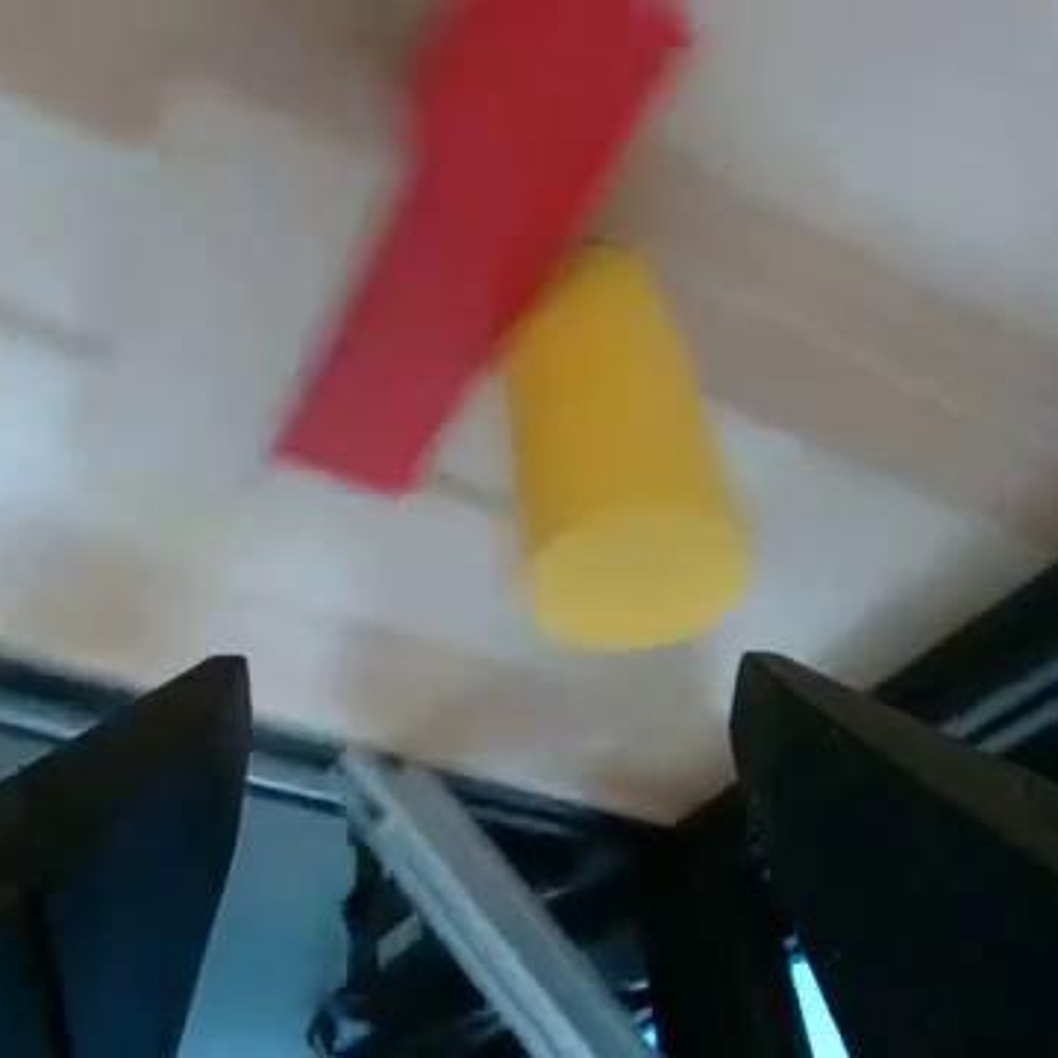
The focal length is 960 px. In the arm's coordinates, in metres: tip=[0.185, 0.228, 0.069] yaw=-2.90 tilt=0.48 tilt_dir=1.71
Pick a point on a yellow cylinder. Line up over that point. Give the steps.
Yellow cylinder: pixel (630, 486)
Spot straight below the gripper: (494, 370)
Offset right in the picture ≈ 0.017 m
Offset up in the picture ≈ 0.004 m
Picture right, in the arm's axes = (cos(yaw), sin(yaw)) = (cos(-2.90), sin(-2.90)) = (-0.971, -0.239)
Picture up, in the arm's axes = (-sin(yaw), cos(yaw)) = (0.239, -0.971)
Move = offset right * picture right + offset up * picture up = 0.017 * (-0.971, -0.239) + 0.004 * (0.239, -0.971) = (-0.016, -0.008) m
Goal = tip + move = (0.185, 0.228) + (-0.016, -0.008) = (0.169, 0.220) m
Length of the move = sqrt((-0.016)^2 + (-0.008)^2) = 0.018 m
Lined up already (within 0.02 m)? 0.018 < 0.02, so yes
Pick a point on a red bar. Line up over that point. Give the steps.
Red bar: pixel (483, 221)
Spot straight below the gripper: (494, 370)
Offset right in the picture ≈ -0.002 m
Offset up in the picture ≈ 0.019 m
Picture right, in the arm's axes = (cos(yaw), sin(yaw)) = (cos(-2.90), sin(-2.90)) = (-0.971, -0.239)
Picture up, in the arm's axes = (-sin(yaw), cos(yaw)) = (0.239, -0.971)
Move = offset right * picture right + offset up * picture up = -0.002 * (-0.971, -0.239) + 0.019 * (0.239, -0.971) = (0.006, -0.018) m
Goal = tip + move = (0.185, 0.228) + (0.006, -0.018) = (0.191, 0.210) m
Length of the move = sqrt(0.006^2 + (-0.018)^2) = 0.019 m
Lined up already (within 0.02 m)? 0.019 < 0.02, so yes
